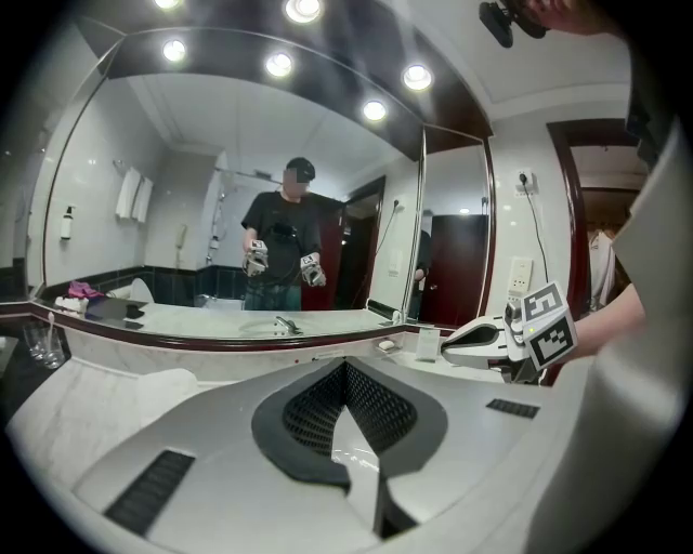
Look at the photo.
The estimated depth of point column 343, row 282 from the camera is 202.2 cm.
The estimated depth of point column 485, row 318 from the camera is 22.0 cm.
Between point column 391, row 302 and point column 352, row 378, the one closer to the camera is point column 352, row 378.
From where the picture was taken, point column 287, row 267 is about 102.4 cm away.
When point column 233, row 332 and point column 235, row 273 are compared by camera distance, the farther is point column 235, row 273.
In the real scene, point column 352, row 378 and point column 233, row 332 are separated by 72.4 cm, point to point.
